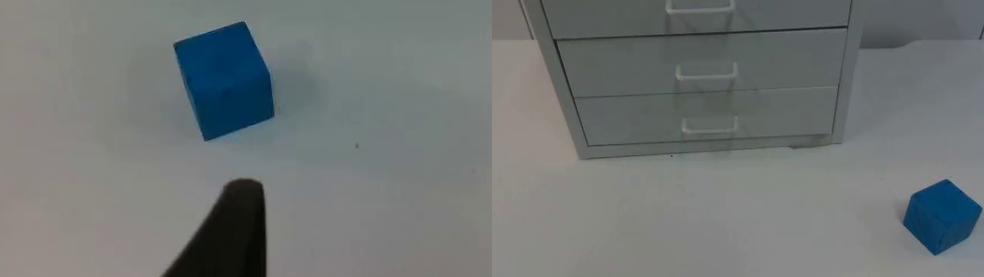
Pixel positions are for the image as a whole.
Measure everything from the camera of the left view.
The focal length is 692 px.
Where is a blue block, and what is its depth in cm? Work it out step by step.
Pixel: (224, 80)
Opposite edges: (211, 31), (243, 128)
Apparent size = sqrt((243 - 211)**2 + (128 - 31)**2) = 102 px
Physical size ~ 6.8 cm
Distance from the camera = focal length * physical size / apparent size = 692 * 6.8 / 102 = 46.1 cm
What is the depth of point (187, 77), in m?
0.425
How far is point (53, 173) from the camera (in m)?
0.445
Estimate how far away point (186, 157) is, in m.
0.448
